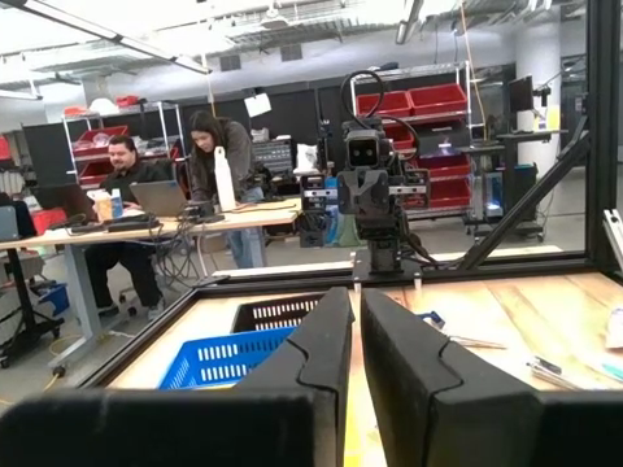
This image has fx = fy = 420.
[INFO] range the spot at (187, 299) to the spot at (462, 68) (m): 4.1
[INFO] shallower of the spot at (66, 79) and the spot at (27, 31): spot at (27, 31)
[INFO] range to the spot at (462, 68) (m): 4.1
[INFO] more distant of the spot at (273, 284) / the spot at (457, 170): spot at (457, 170)
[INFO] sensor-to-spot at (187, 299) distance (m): 0.8
